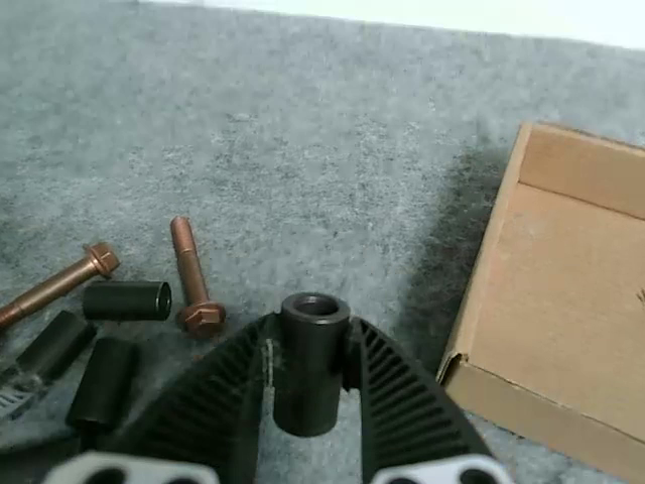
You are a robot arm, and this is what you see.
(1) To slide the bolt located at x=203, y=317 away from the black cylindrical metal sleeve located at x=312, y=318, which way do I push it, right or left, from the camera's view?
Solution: left
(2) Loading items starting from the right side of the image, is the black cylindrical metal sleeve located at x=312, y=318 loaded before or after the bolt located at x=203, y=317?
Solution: before
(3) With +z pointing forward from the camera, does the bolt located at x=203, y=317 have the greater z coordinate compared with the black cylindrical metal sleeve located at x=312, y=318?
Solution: yes
